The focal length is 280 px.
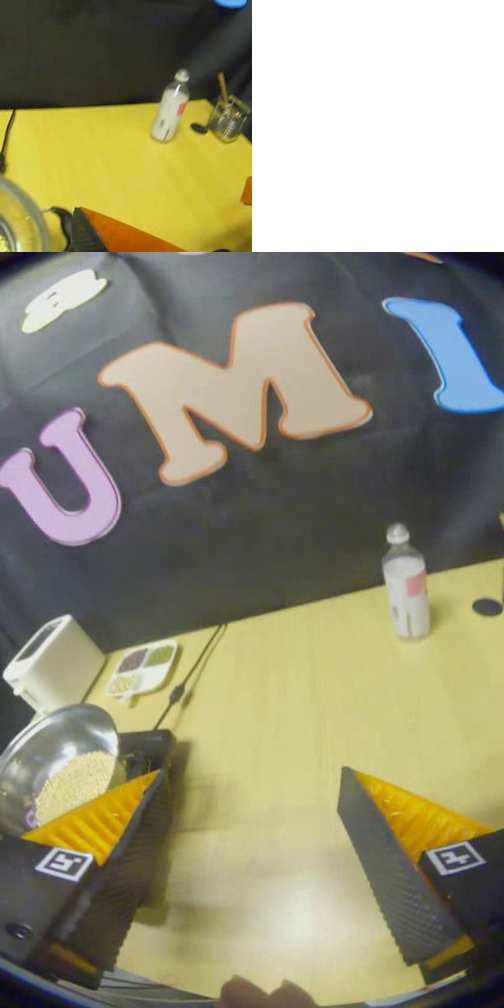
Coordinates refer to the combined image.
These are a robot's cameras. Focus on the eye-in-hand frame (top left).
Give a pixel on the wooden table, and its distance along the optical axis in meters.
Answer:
[137, 186], 0.533 meters

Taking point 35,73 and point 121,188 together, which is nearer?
point 121,188

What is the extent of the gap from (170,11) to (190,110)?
0.33 meters

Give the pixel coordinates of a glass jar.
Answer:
(229, 116)

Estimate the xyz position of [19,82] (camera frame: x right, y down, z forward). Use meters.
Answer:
(-0.247, -0.117, 0.606)

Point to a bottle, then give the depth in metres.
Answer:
[171, 105], 0.605 metres

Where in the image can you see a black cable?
[2,153]

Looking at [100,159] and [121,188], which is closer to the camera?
[121,188]

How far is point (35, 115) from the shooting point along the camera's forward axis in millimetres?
652

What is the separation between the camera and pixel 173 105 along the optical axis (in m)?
0.60

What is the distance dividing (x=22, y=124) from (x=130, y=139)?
0.837ft

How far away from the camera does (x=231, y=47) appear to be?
748mm

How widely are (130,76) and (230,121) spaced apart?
0.30 m

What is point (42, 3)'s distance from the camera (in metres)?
0.49

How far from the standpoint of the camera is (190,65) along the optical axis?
2.485ft

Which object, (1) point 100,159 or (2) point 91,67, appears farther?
(2) point 91,67

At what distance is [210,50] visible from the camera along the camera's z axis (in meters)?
0.74

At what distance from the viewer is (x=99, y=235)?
0.402 ft

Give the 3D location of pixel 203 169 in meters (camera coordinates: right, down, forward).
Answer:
(0.182, 0.108, 0.611)

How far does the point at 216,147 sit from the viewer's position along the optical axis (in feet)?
2.26

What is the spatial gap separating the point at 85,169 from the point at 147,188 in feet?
0.43
